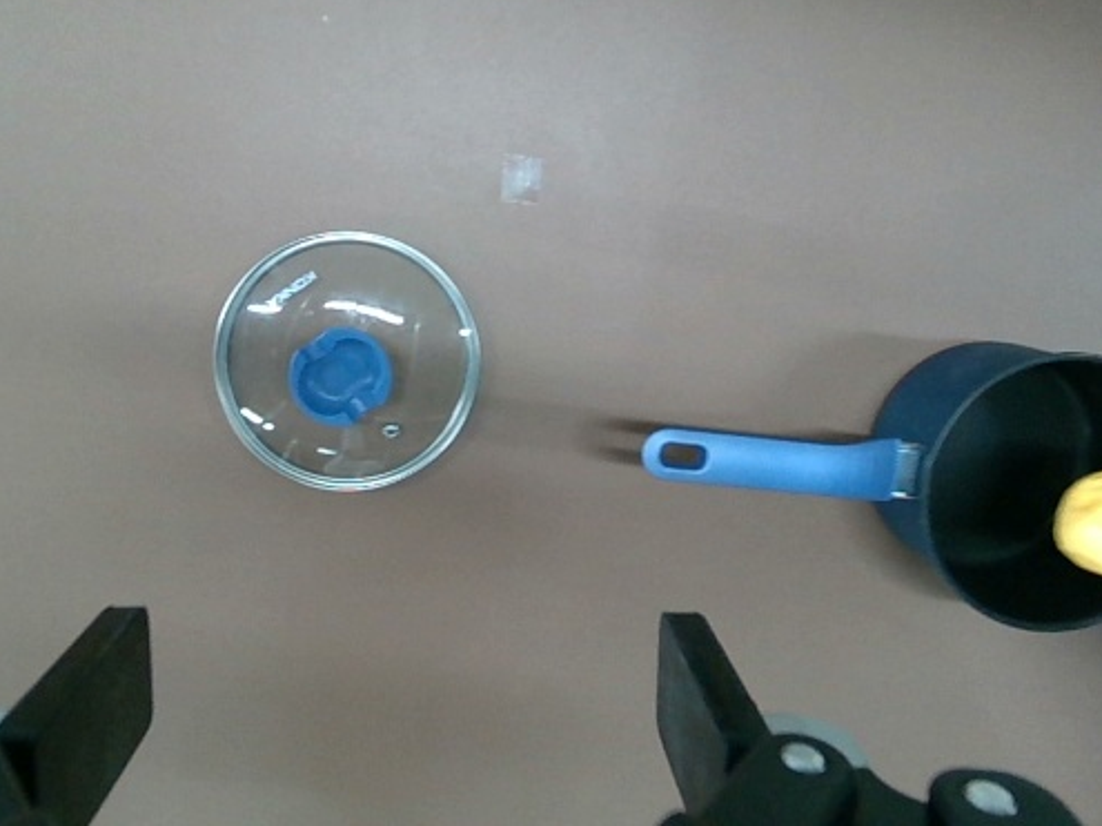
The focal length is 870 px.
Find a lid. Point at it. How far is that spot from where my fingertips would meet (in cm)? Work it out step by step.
Where the fingertips would meet: pixel (409, 627), depth ≈ 16.4 cm
Lid: pixel (348, 361), depth ≈ 51.7 cm
Ahead = object depth - fingertip depth = 51.7 - 16.4 = 35.3 cm
Right of the fingertips ≈ -5.8 cm
Down from the fingertips ≈ -2.6 cm
Distance = sqrt(ahead^2 + right^2 + down^2) = sqrt(35.3^2 + (-5.8)^2 + (-2.6)^2) = 35.9 cm
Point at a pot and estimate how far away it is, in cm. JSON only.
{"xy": [1034, 479], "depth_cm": 57.9}
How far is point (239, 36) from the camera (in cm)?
54.2
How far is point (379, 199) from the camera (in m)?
0.556
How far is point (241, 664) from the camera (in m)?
0.587
